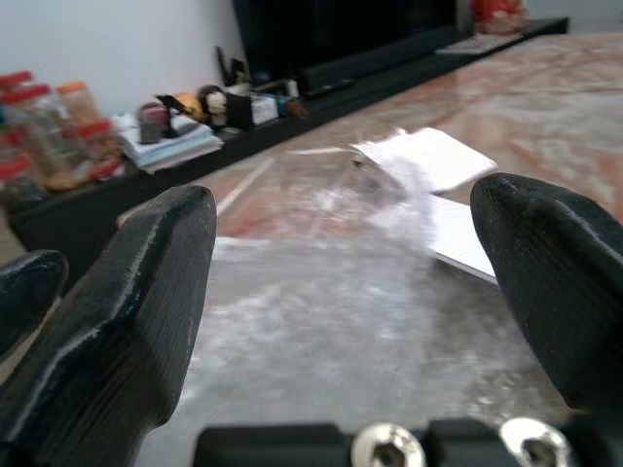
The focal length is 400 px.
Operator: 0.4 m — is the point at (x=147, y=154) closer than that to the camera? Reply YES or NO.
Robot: NO
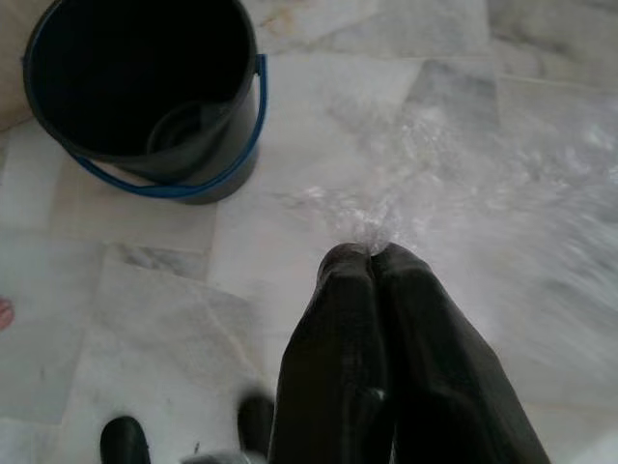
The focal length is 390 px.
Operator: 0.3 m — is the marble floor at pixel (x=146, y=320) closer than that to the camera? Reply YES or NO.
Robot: NO
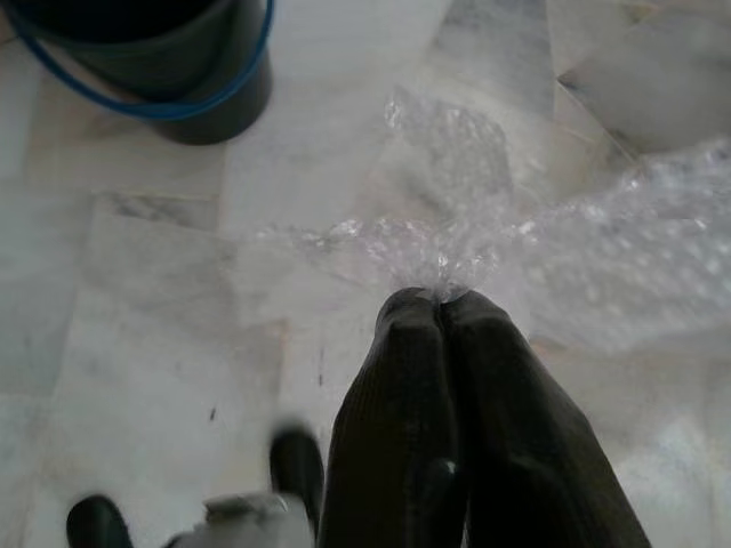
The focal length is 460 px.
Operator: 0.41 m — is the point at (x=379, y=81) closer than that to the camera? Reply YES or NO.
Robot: NO
